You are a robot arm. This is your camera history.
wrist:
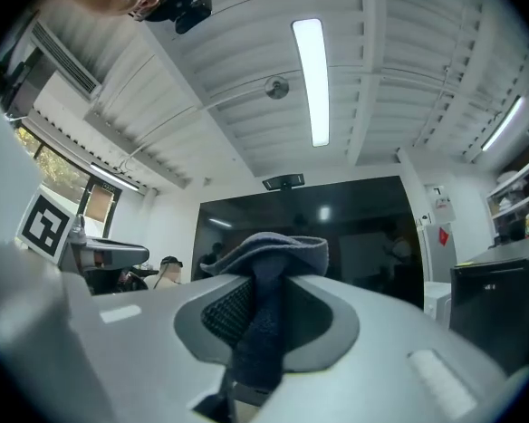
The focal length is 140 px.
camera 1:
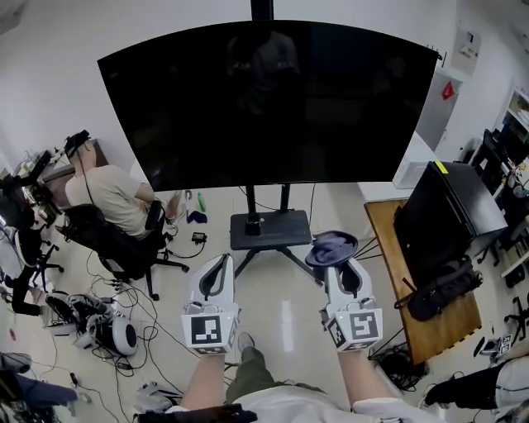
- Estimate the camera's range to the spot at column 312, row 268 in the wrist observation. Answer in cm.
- 9.6 cm
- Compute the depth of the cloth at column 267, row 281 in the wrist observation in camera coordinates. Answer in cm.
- 9.6 cm
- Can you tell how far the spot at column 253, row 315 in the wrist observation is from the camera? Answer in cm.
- 10.1 cm
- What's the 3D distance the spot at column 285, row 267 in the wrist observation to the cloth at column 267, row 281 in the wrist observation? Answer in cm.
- 1.7 cm
